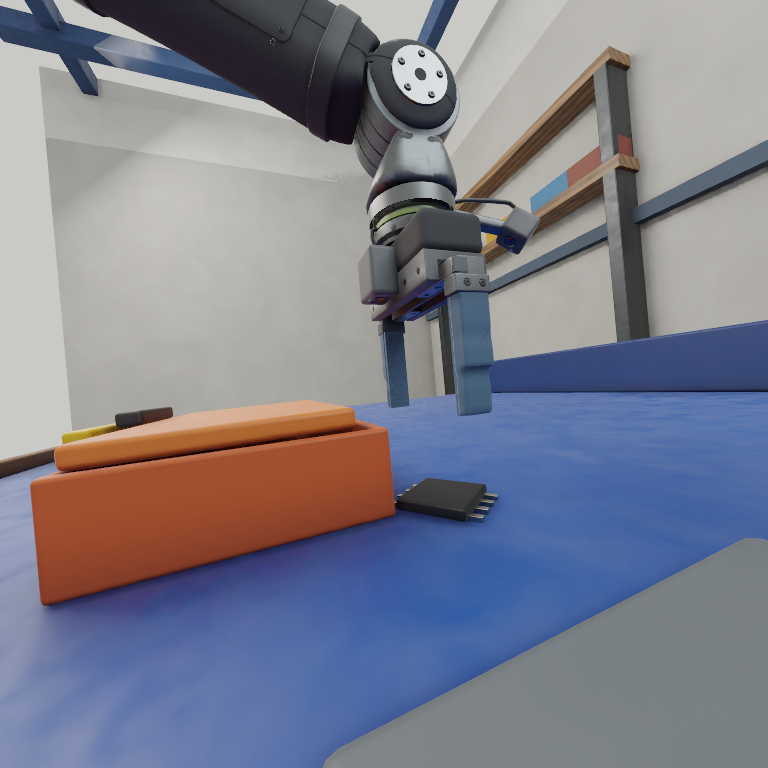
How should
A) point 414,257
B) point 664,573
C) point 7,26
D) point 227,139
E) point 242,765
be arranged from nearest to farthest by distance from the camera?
point 242,765 < point 664,573 < point 414,257 < point 7,26 < point 227,139

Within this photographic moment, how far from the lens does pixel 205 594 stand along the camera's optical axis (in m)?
0.138

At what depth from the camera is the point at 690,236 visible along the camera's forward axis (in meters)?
1.291

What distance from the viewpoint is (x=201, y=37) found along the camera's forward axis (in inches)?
7.87

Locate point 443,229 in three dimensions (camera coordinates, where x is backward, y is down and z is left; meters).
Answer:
(-0.188, -0.097, -0.037)

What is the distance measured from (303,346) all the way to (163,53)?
2.322 m

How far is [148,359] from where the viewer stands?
97.27 inches

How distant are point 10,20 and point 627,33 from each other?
3620 mm

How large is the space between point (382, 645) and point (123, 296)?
10.633ft

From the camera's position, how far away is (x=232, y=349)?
105.95 inches

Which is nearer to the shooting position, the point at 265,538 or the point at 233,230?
the point at 265,538

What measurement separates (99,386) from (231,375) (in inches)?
36.90

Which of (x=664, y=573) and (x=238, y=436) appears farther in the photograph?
(x=238, y=436)

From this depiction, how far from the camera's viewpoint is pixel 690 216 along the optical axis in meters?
1.285

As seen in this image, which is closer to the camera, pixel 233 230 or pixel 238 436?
pixel 238 436

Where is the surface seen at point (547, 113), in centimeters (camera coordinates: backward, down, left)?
(-169.8, -153.7, -92.9)

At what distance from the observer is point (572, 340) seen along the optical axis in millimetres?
1831

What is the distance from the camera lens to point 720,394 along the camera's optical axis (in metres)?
0.653

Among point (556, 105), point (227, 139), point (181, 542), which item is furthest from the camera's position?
point (227, 139)

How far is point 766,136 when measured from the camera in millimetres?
1078

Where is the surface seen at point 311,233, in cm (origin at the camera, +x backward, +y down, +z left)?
(-296.9, -149.6, 72.1)

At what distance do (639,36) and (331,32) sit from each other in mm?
2210

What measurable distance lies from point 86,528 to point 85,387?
308.2 centimetres
